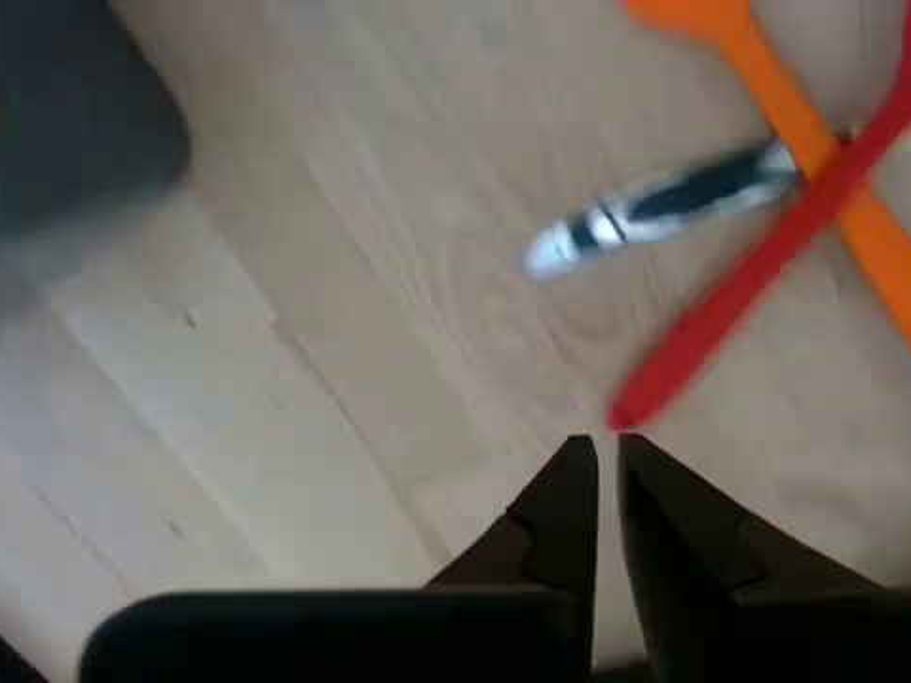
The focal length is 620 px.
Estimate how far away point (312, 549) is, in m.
0.290
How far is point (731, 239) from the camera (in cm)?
20.0
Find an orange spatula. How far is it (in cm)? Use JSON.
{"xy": [879, 266], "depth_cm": 18.9}
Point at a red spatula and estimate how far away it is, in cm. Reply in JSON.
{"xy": [763, 257], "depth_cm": 19.6}
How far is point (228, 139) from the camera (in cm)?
21.2
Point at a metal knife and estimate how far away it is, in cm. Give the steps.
Pixel: (669, 200)
Opposite edges: (527, 253), (793, 161)
Span in pixels = √((793 - 527)² + (253 - 161)²) = 281 px
Actual span ≈ 8.9 cm
Distance from the camera = focal length · actual span / span in pixels = 620 · 8.9 / 281 = 19.6 cm
